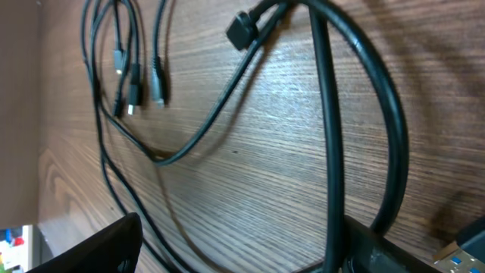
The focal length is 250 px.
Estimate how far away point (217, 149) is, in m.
0.177
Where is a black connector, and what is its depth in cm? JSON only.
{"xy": [241, 32], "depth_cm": 14.4}
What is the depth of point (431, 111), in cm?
9.5
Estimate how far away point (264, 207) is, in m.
0.150
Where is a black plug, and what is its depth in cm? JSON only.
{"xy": [135, 83], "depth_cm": 25.0}
